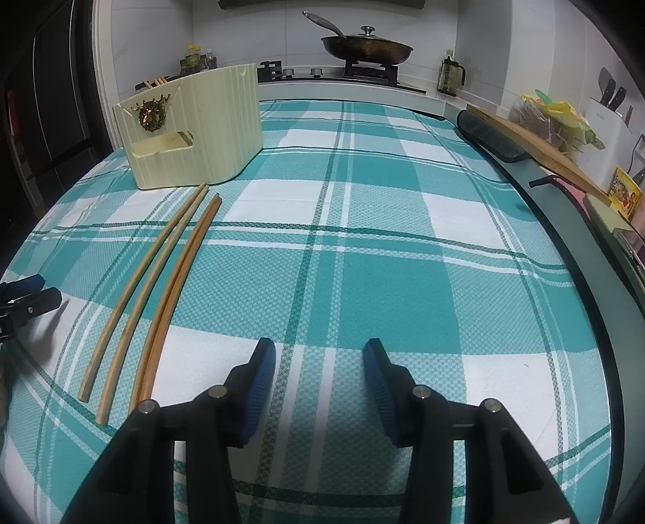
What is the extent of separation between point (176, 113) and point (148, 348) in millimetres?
211

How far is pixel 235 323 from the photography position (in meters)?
0.13

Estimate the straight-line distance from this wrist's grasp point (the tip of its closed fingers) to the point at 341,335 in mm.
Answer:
13

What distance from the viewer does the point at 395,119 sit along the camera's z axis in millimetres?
433

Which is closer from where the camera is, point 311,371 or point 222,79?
point 311,371

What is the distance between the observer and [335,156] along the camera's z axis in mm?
276

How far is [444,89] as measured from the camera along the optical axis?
0.73 m

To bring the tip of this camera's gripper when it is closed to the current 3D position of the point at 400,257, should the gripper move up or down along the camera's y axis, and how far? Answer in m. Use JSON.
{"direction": "up", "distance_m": 0.051}

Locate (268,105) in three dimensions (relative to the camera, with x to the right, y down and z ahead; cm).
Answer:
(-12.3, -42.7, 49.3)

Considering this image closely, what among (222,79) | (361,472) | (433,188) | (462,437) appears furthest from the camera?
(433,188)

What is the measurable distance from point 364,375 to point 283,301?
0.06m

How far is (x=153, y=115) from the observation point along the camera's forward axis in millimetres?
166

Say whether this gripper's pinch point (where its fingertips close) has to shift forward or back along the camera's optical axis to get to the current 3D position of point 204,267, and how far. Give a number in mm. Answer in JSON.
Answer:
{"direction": "forward", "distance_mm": 32}

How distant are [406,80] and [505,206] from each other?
1052 mm

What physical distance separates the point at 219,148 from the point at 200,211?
0.07 m

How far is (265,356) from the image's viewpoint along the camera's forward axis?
103mm

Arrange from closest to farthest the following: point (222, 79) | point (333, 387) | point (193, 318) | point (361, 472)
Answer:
point (361, 472) → point (333, 387) → point (193, 318) → point (222, 79)

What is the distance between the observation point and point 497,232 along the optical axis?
0.630ft

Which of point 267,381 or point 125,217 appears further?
point 125,217

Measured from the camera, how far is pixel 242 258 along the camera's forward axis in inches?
6.56

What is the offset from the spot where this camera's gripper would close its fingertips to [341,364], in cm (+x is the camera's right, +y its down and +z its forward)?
(1.0, 0.7, -0.9)

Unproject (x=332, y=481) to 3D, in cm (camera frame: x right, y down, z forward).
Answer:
(0.6, 9.0, 8.2)

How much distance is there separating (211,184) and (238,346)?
194 mm

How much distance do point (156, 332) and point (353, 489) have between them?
13.7 cm

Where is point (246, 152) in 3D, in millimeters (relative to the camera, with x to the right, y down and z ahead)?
(-84, -146, 253)

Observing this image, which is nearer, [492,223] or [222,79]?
[222,79]

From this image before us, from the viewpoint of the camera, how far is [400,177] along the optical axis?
246 mm
